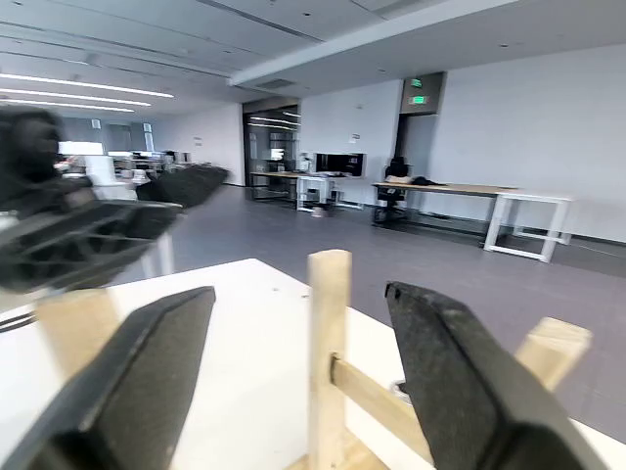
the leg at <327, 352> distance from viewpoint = 219 mm.
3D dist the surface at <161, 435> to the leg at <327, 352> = 161 mm.
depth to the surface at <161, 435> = 68 mm.
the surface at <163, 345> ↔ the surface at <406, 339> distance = 65 mm.
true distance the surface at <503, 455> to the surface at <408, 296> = 41 mm.
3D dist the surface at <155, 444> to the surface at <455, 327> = 71 mm.
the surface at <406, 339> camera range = 87 mm.
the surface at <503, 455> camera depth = 51 mm.
